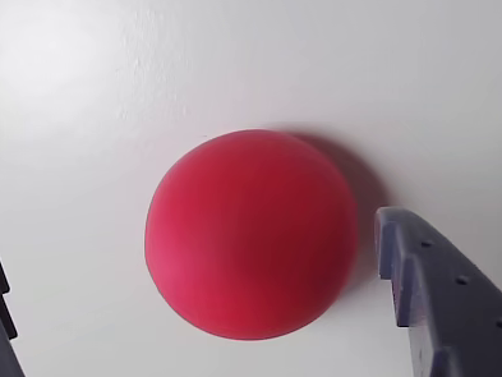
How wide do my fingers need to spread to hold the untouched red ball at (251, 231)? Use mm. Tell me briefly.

59 mm wide.

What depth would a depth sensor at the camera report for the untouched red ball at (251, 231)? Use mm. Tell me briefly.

That's 175 mm.

